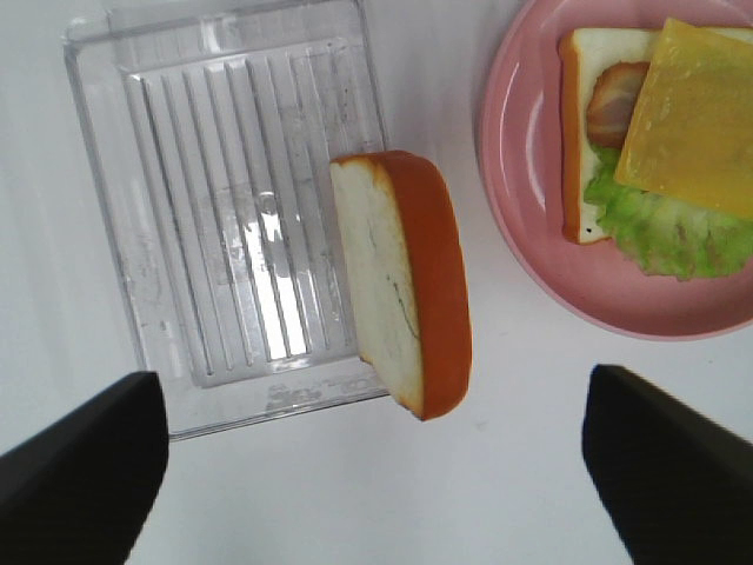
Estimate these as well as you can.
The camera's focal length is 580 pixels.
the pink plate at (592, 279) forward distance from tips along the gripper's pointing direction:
19 cm.
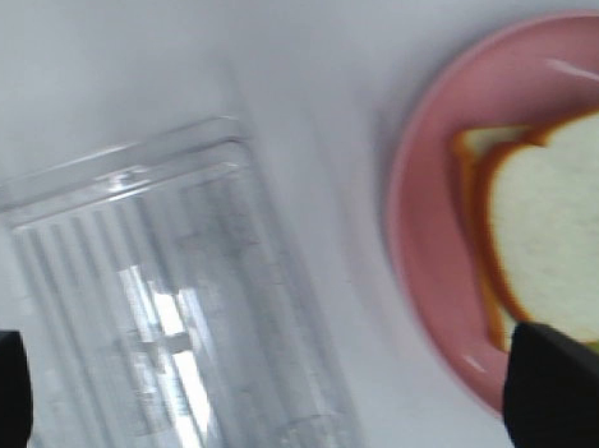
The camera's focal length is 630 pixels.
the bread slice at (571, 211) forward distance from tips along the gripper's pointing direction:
18 cm.
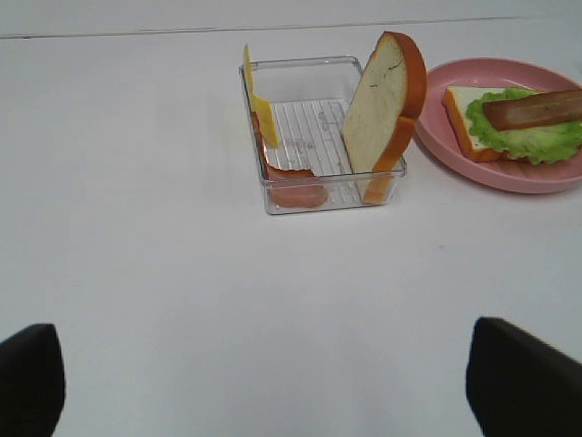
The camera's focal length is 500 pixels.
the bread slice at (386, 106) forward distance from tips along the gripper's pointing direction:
35 cm.
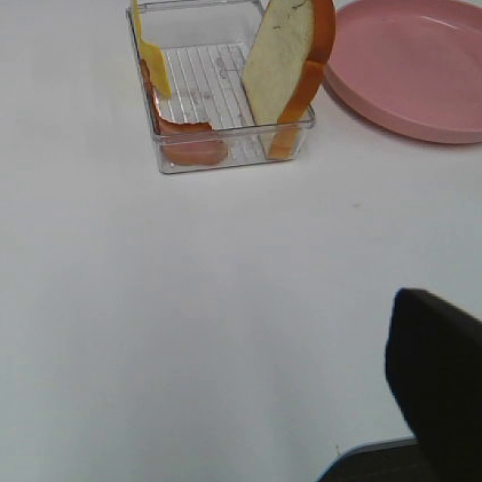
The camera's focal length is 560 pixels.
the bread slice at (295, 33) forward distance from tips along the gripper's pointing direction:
35 cm.
